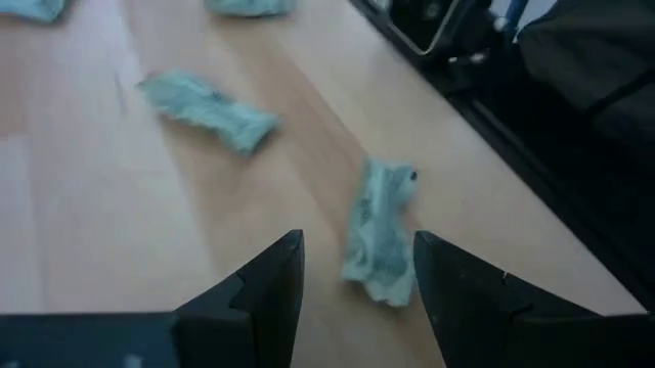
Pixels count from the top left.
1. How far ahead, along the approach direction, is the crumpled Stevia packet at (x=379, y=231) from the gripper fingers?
1.4cm.
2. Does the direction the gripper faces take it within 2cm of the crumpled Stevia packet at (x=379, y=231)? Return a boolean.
True
